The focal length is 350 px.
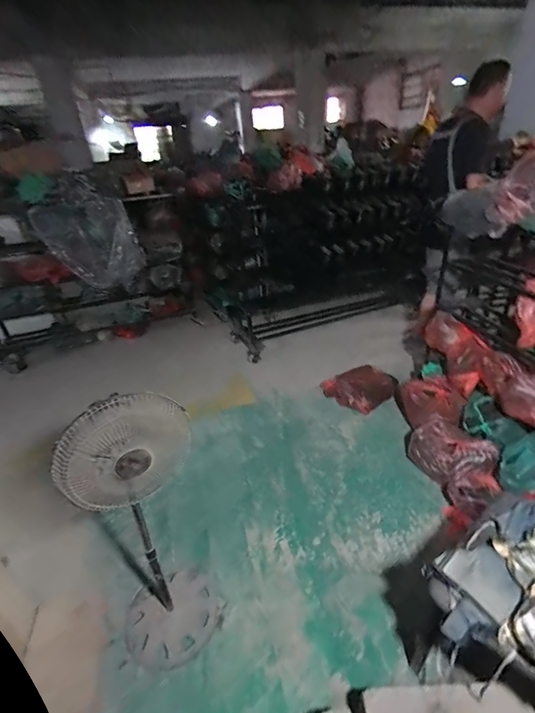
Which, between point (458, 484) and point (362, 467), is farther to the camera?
point (362, 467)

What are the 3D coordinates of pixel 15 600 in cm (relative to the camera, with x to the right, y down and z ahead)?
(-83.1, 80.4, 115.8)

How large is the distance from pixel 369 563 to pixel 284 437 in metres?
0.72

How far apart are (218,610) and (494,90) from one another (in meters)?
2.76

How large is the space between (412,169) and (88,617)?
3.00 m

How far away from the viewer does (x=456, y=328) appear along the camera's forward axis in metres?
1.76

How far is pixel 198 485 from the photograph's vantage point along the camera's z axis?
165.5 cm

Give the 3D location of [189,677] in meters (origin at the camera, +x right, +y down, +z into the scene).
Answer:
(-0.243, 1.002, 1.096)

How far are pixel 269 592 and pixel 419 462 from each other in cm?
91.7

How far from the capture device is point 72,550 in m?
1.39

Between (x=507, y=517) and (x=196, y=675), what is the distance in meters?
1.05

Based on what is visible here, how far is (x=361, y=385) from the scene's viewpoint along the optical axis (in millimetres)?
2105

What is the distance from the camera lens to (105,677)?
1.09 metres

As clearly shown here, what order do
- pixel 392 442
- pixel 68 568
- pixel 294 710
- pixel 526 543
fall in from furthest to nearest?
pixel 392 442
pixel 68 568
pixel 294 710
pixel 526 543

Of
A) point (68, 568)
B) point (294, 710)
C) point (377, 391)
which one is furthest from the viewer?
point (377, 391)

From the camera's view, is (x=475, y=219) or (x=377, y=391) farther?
(x=377, y=391)

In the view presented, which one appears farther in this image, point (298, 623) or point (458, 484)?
point (458, 484)

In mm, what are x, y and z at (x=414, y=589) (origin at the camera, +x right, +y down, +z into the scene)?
(524, 827, 1249)

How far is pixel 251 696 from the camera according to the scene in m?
1.05

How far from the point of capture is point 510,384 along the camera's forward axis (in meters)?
1.53

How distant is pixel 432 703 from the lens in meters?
0.86

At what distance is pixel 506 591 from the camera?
2.635ft

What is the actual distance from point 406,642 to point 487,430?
94.7 centimetres
